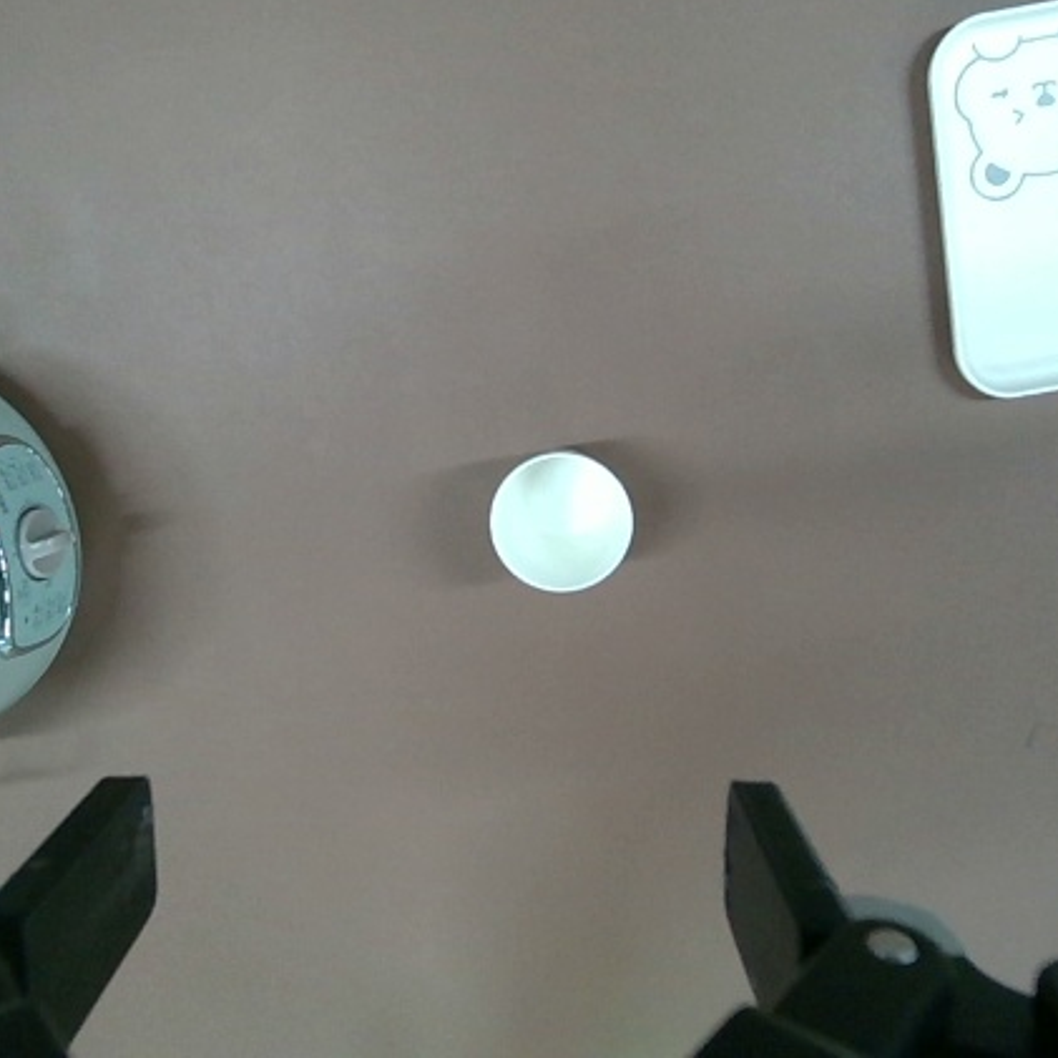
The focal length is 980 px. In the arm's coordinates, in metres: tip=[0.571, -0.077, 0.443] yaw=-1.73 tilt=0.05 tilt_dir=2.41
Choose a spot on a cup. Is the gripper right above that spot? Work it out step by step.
Cup: pixel (561, 511)
Going straight down, the gripper lands at: (501, 490)
Offset right in the picture ≈ 0.032 m
Offset up in the picture ≈ -0.012 m
Picture right, in the arm's axes = (cos(yaw), sin(yaw)) = (cos(-1.73), sin(-1.73)) = (-0.159, -0.987)
Picture up, in the arm's axes = (-sin(yaw), cos(yaw)) = (0.987, -0.159)
Move = offset right × picture right + offset up × picture up = 0.032 × (-0.159, -0.987) + (-0.012) × (0.987, -0.159) = (-0.017, -0.030) m
New position = tip + move = (0.571, -0.077) + (-0.017, -0.030) = (0.554, -0.107) m
Length of the move = √((-0.017)² + (-0.030)²) = 0.034 m
Lined up (within 0.02 m)? 0.034 ≥ 0.02, so no
